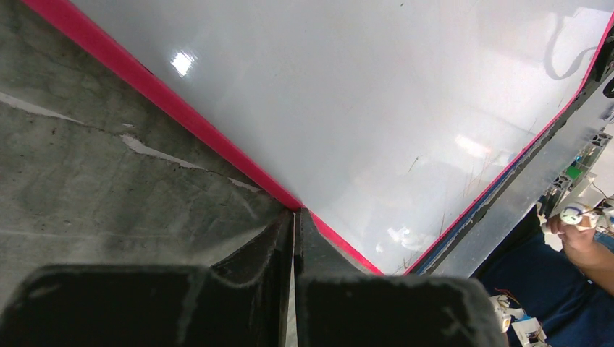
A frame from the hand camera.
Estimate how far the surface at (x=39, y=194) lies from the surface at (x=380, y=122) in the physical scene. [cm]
13.2
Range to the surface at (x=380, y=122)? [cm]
15.4
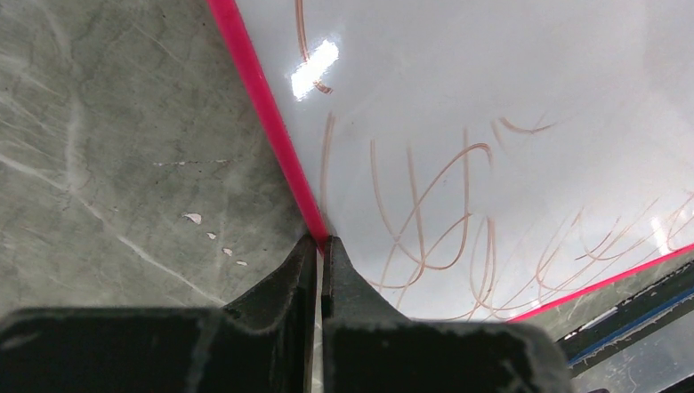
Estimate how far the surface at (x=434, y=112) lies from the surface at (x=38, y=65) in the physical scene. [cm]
10.8
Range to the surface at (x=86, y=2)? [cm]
8.0
